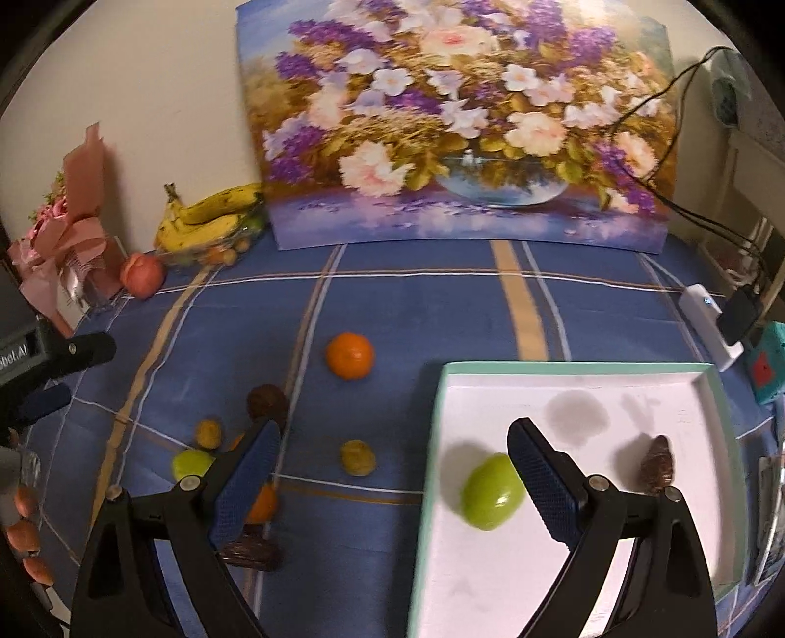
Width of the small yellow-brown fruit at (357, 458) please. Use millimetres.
I'd say 24 millimetres.

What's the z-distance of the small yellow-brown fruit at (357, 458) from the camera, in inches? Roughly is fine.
About 7 inches.

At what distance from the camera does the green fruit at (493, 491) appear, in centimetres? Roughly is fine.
Close to 15 centimetres.

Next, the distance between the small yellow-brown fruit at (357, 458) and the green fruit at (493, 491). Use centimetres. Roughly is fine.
~9 centimetres

